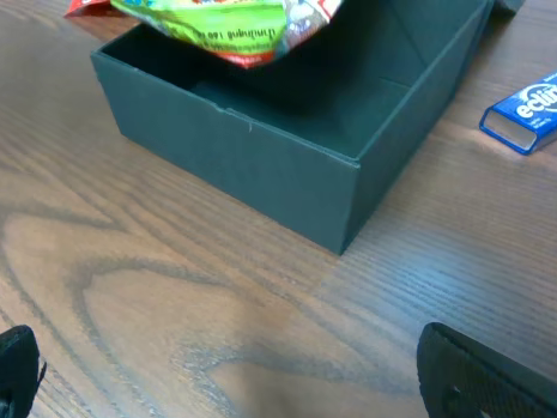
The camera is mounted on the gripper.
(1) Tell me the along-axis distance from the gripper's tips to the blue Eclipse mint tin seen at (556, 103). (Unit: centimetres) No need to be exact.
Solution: approximately 20 cm
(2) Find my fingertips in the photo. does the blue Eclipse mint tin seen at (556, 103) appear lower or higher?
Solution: higher
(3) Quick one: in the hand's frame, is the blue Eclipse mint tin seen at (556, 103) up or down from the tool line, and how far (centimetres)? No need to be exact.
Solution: 3 cm up
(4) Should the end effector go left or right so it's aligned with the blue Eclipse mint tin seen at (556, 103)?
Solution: right
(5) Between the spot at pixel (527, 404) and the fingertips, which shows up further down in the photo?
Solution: the spot at pixel (527, 404)
